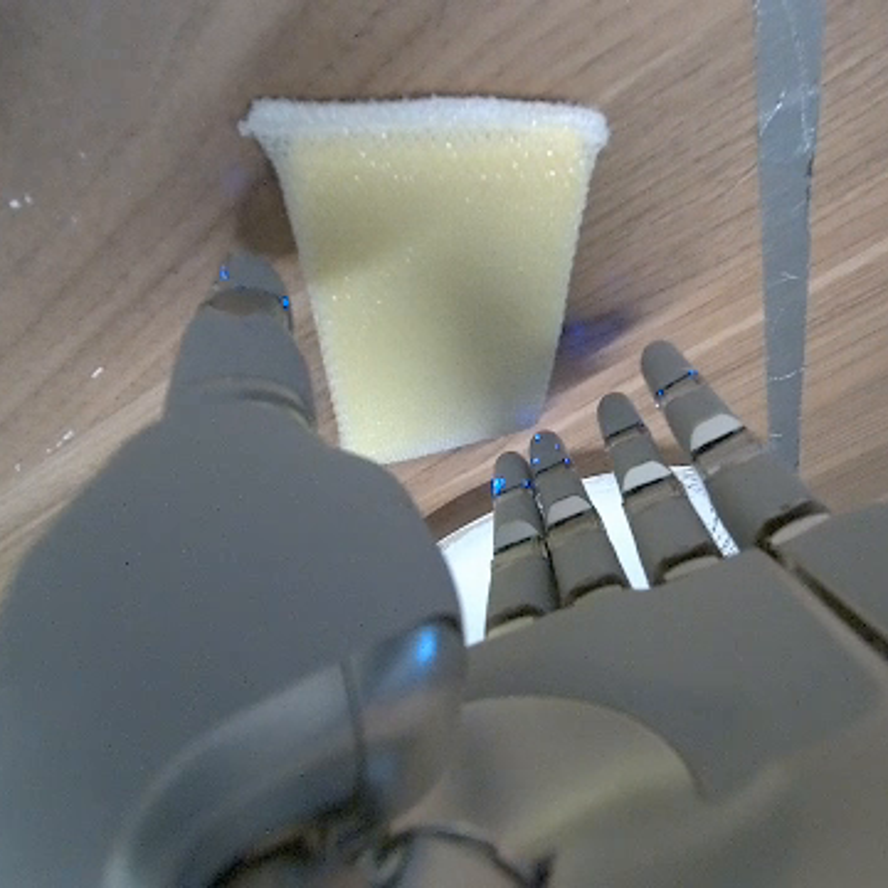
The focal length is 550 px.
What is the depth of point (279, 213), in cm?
14.1
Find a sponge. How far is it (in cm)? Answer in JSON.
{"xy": [430, 277], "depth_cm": 15.4}
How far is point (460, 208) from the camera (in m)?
0.14
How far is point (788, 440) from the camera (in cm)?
31.5
